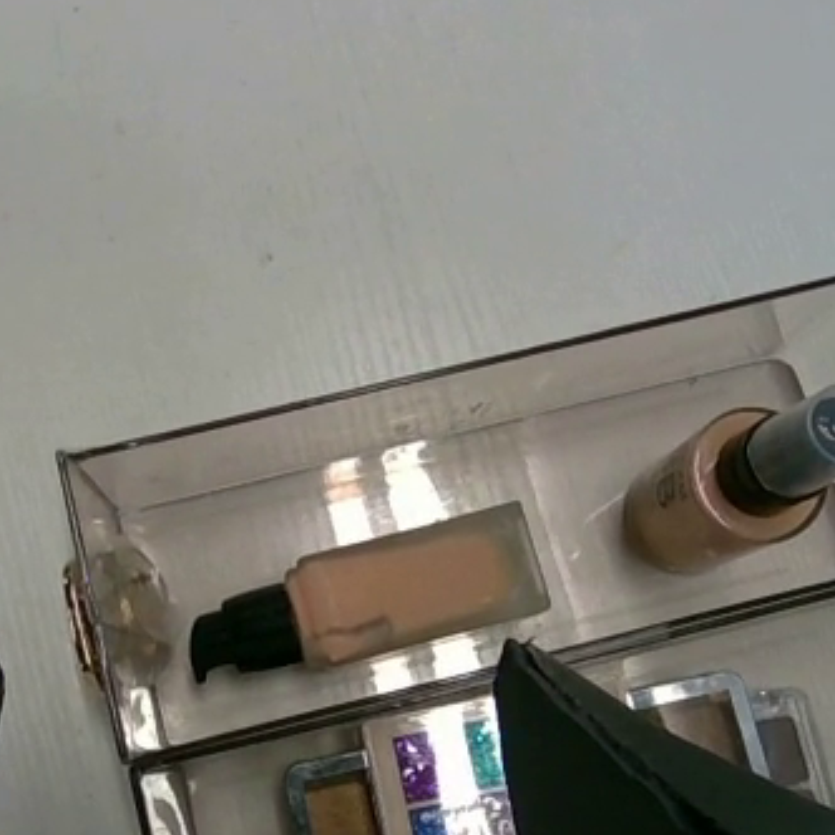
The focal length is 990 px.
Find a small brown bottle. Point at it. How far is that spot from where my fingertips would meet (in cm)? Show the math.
Where the fingertips would meet: pixel (245, 668), depth ≈ 14.9 cm
Small brown bottle: pixel (748, 481), depth ≈ 24.1 cm
Ahead = object depth - fingertip depth = 24.1 - 14.9 = 9.2 cm
Right of the fingertips ≈ 12.0 cm
Down from the fingertips ≈ -3.5 cm
Distance = √(ahead² + right² + down²) = √(9.2² + 12.0² + (-3.5)²) = 15.5 cm
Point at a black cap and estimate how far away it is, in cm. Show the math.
Position in the image: (250, 632)
Edge pixels: (189, 648), (294, 622)
Apparent span = √((294 - 189)² + (648 - 622)²) = 108 px
Real span ≈ 3.1 cm
Distance = focal length · real span / apparent span = 990 · 3.1 / 108 = 28.4 cm
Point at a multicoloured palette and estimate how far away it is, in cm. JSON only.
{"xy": [433, 758], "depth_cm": 26.2}
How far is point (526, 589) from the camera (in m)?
0.272
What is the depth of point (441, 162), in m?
0.331
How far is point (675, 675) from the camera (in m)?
0.295
